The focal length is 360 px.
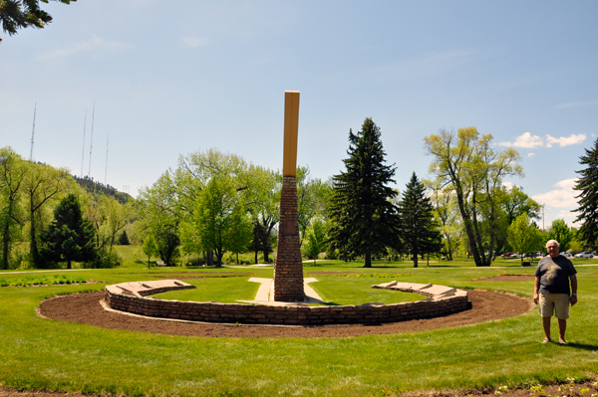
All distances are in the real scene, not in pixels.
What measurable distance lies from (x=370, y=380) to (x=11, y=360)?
529 cm

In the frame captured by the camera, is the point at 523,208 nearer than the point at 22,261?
No

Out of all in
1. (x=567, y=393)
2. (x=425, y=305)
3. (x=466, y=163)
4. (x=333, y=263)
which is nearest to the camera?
(x=567, y=393)

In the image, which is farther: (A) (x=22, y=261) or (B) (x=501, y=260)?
(B) (x=501, y=260)

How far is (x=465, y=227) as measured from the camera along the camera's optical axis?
1467 inches

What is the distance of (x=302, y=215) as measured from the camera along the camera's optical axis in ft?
161

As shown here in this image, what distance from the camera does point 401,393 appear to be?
14.3 feet

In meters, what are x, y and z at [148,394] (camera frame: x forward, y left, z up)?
(4.36, 1.83, -2.38)

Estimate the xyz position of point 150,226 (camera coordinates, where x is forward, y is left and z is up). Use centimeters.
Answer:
(3894, 1601, -302)

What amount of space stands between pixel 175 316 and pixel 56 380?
15.1 ft

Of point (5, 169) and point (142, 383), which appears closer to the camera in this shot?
point (142, 383)

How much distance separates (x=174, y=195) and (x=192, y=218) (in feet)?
14.2

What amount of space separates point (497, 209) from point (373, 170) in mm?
13931

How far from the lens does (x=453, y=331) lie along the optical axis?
24.2 ft

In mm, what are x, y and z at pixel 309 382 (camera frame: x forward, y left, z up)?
(4695, -136, -2405)

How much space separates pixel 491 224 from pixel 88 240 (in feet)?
135

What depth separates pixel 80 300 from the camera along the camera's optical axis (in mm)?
11914

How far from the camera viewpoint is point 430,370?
5.08 meters

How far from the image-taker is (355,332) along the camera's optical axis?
309 inches

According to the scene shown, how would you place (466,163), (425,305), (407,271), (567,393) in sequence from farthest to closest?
(466,163), (407,271), (425,305), (567,393)

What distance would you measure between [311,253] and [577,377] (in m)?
40.6

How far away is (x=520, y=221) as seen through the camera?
138ft

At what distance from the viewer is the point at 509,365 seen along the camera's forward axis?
5.14 metres
